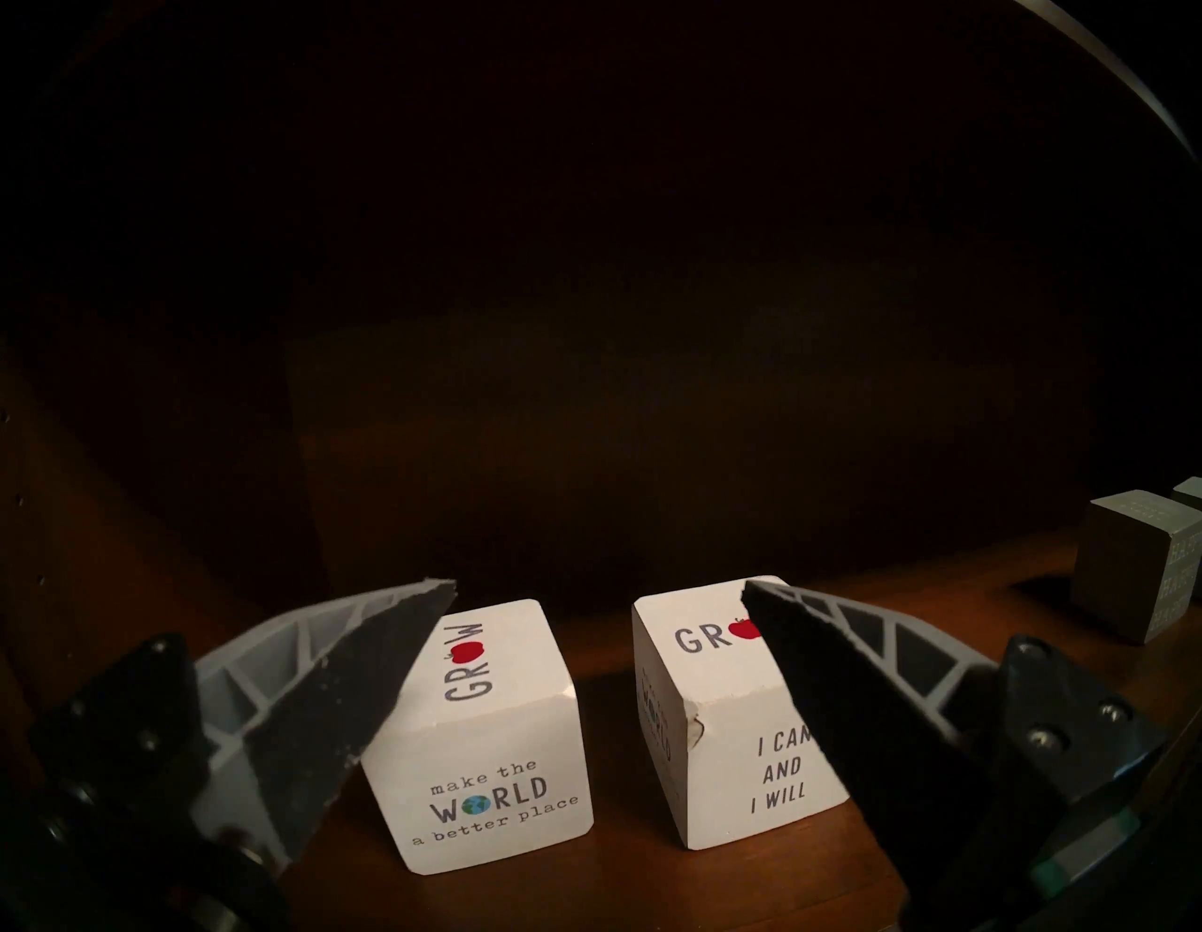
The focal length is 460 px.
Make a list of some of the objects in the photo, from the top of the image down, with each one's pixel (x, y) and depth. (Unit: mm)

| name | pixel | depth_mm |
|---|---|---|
| white cube | [479, 757] | 147 |
| white cube | [734, 758] | 148 |

